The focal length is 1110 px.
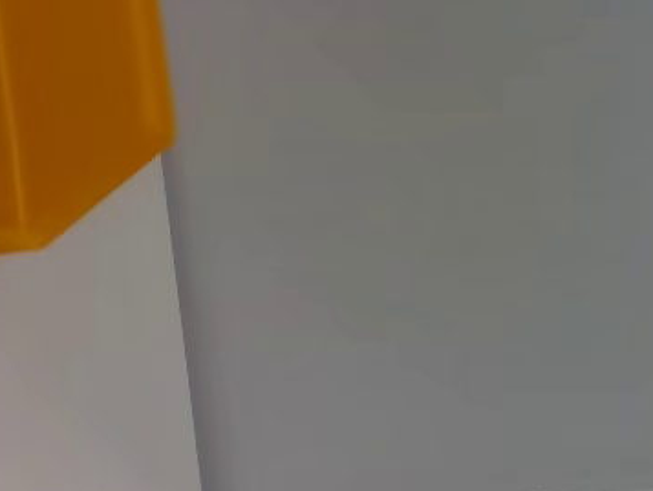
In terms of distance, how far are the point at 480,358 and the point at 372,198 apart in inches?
4.85

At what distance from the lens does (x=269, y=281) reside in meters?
0.737

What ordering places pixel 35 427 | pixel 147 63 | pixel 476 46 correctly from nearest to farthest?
pixel 147 63, pixel 35 427, pixel 476 46

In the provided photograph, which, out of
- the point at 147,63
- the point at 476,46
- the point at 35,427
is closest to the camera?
the point at 147,63

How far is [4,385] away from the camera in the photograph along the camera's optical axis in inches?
20.32

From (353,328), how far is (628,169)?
0.660 feet

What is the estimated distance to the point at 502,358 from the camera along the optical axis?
702 mm

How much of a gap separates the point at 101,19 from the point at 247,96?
0.323m

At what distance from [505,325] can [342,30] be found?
8.57 inches

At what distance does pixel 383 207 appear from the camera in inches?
28.25

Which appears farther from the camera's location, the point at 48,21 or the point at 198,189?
the point at 198,189

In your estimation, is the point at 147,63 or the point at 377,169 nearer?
the point at 147,63

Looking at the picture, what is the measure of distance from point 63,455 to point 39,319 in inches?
2.67

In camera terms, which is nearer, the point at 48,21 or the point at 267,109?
the point at 48,21

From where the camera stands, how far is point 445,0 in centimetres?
70.5

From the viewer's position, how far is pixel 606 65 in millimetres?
682

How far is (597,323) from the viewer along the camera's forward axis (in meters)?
0.688

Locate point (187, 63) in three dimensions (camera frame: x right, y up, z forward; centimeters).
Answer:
(-9.3, 12.2, 74.9)

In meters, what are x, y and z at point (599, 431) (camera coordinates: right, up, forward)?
(0.169, -0.115, 0.690)

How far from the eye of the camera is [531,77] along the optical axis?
693 millimetres

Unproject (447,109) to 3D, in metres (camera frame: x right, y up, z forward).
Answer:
(0.077, 0.087, 0.706)

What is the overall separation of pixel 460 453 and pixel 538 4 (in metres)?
0.288

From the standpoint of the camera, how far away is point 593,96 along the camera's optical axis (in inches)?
26.93
